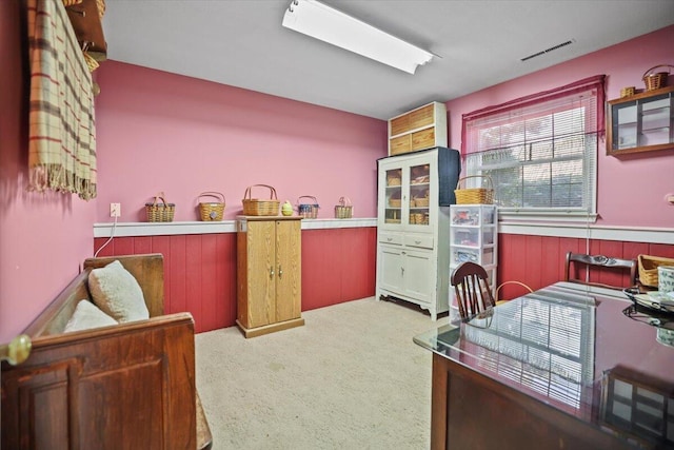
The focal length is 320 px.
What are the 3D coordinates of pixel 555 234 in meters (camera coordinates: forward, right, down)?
(2.83, 1.95, 0.08)

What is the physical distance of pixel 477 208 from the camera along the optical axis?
10.1 ft

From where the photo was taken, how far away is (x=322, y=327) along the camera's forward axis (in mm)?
3232

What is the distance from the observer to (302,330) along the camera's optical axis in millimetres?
3150

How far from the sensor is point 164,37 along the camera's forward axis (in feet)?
7.73

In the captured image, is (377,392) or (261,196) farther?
(261,196)

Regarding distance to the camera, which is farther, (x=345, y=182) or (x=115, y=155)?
(x=345, y=182)

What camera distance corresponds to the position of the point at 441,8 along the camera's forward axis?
2.02 meters

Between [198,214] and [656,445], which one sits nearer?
[656,445]

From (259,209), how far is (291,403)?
1749 millimetres

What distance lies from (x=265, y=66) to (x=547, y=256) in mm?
3062

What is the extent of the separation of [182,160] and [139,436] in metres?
2.59

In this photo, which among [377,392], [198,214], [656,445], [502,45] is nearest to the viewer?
[656,445]

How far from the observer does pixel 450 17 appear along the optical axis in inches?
83.0

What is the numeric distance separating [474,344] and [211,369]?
1.99 m

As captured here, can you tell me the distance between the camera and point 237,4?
1982 millimetres

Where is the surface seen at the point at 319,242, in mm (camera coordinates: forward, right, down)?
(3855, -211, 217)

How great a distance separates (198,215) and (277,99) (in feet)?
5.02

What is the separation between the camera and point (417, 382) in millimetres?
2191

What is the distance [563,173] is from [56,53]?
339 centimetres

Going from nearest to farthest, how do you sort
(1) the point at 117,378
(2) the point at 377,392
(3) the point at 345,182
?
(1) the point at 117,378, (2) the point at 377,392, (3) the point at 345,182

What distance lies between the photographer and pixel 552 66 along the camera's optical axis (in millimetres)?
2838

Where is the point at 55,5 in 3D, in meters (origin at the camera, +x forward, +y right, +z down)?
(1.00, -0.88, -0.69)
